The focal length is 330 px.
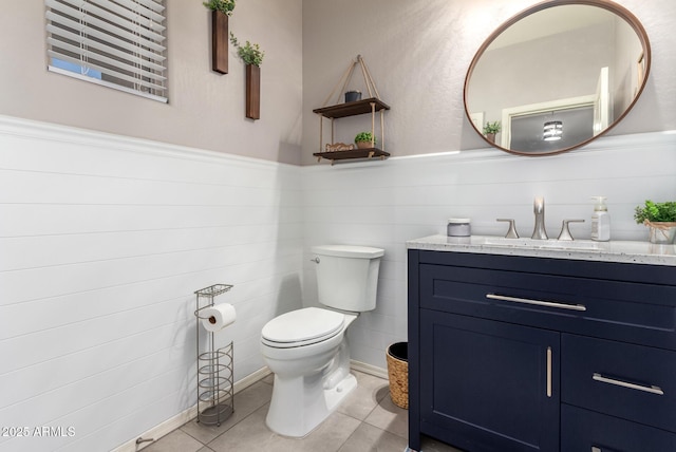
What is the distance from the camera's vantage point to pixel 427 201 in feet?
6.24

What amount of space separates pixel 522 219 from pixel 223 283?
1618mm

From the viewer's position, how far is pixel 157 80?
1571mm

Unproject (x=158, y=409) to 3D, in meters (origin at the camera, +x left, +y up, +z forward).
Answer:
(0.84, -0.86, 1.54)

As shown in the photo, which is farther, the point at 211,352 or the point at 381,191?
the point at 381,191

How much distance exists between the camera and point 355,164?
2.15 meters

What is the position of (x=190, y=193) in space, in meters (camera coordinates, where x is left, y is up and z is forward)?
(0.75, 0.16, 1.67)

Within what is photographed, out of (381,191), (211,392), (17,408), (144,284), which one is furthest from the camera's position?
(381,191)

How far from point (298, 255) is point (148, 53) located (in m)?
1.46

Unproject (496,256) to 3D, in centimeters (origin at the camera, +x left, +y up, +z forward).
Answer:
(-61, -12, 125)

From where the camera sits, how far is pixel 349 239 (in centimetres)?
220

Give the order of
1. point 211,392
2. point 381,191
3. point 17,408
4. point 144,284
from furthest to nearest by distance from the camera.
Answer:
1. point 381,191
2. point 211,392
3. point 144,284
4. point 17,408

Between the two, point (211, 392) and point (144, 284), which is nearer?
point (144, 284)

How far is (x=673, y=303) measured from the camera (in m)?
0.99

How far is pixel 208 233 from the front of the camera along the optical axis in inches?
69.1

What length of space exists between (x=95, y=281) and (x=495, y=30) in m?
2.17

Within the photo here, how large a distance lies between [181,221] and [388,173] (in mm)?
1205

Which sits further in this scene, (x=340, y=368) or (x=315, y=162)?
(x=315, y=162)

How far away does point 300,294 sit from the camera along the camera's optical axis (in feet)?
7.91

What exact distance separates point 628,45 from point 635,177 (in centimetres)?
57

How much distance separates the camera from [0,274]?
42.8 inches

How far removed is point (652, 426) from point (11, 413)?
209cm

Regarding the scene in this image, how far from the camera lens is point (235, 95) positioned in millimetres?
1887
